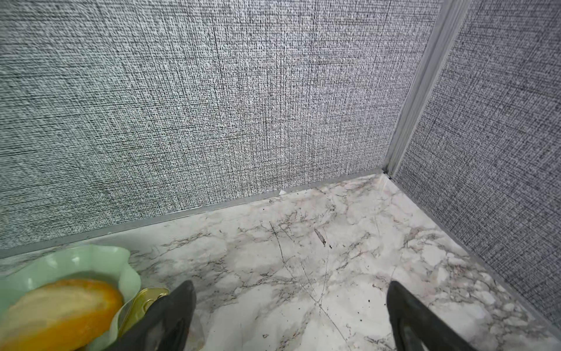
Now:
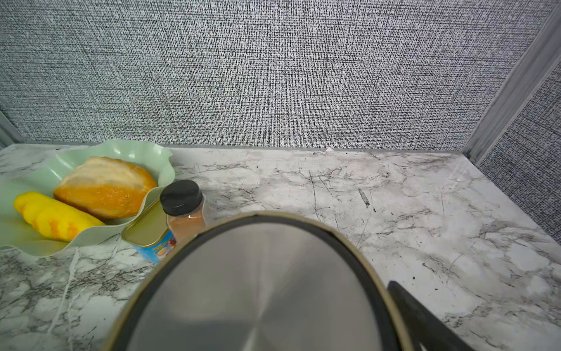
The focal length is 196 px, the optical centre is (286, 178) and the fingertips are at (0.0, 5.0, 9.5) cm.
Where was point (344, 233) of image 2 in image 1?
[311, 279]
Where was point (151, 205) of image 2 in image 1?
[124, 320]
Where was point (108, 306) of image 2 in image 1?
out of view
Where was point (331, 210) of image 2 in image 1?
[297, 258]
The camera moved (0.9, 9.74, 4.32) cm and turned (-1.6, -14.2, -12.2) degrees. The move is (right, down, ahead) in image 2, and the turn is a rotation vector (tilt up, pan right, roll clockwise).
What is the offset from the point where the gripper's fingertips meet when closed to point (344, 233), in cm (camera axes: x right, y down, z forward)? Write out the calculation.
Same point in image 1: (311, 279)
Lens distortion: small, but non-square pixels can throw off triangulation
Depth: about 29.7 cm
Right of the camera: about 8.7 cm
Down from the camera: about 7.8 cm
From the fingertips = (right, down, depth) - fingertips = (8.7, 7.8, 29.7) - (0.0, 5.0, 9.5) = (8.7, 2.8, 20.2) cm
If I closed now, would that point be between the fingertips? no
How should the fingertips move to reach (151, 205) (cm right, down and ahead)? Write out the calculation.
Same point in image 1: (124, 320)
Lens distortion: small, but non-square pixels can throw off triangulation
Depth: about 27.9 cm
Right of the camera: about -19.4 cm
Down from the camera: about 3.5 cm
From the fingertips = (right, down, depth) - fingertips = (-19.4, 3.5, 27.9) - (0.0, 5.0, 9.5) = (-19.4, -1.5, 18.4) cm
If I closed now, would that point be between the fingertips? no
